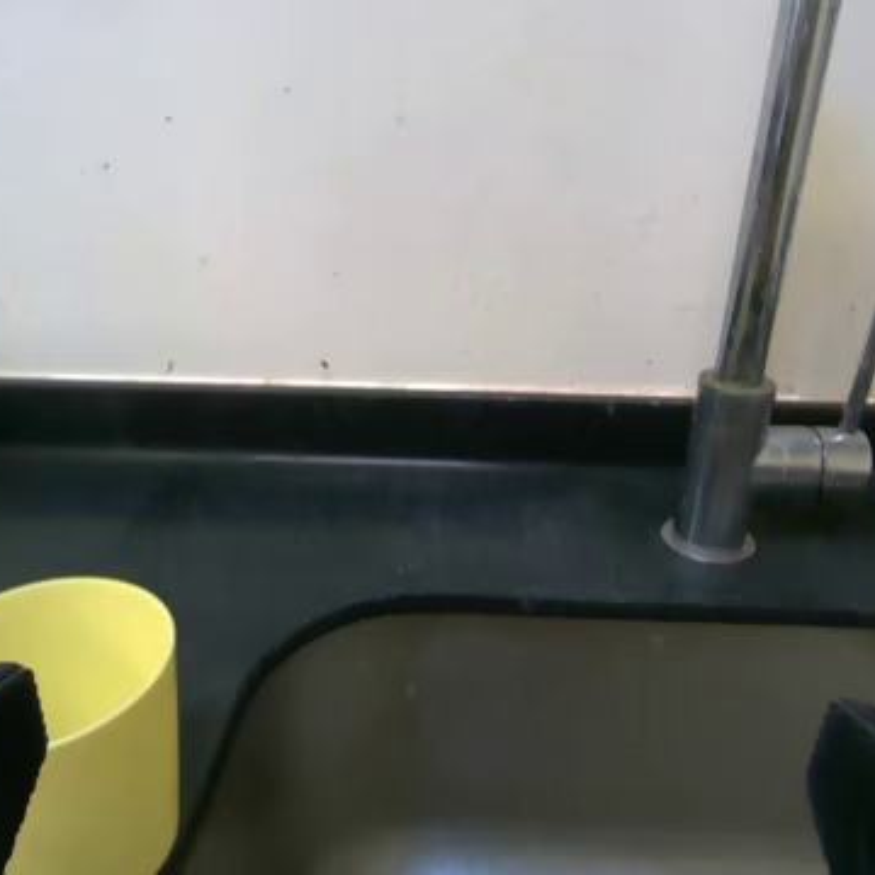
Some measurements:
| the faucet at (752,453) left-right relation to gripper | Right. |
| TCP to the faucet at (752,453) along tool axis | 27 cm. |
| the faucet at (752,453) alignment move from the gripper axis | Right 15 cm, then down 11 cm. |
